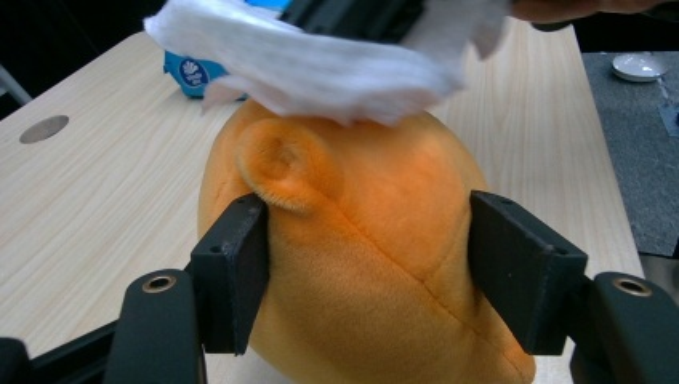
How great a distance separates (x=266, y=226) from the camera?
0.289ft

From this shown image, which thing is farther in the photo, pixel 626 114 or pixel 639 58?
pixel 639 58

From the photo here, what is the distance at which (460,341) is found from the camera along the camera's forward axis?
8.7 centimetres

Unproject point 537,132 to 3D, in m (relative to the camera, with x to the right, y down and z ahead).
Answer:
(0.143, -0.044, 0.251)

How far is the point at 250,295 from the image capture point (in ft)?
0.249

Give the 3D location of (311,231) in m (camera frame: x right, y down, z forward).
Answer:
(-0.007, 0.009, 0.083)

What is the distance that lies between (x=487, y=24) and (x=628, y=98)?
1516mm

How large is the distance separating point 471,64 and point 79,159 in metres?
0.377

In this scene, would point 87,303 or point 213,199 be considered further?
point 87,303

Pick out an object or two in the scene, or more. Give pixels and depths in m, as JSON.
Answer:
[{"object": "orange plush toy", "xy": [361, 240], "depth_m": 0.081}]

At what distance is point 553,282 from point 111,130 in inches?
15.65

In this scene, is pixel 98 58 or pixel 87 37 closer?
pixel 98 58

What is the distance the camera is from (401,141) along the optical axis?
0.090 metres

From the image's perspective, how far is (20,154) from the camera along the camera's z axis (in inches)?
13.53

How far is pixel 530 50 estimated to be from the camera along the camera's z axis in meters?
0.328

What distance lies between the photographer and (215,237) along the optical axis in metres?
0.072

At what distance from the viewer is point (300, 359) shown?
0.090m

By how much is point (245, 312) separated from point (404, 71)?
0.224ft
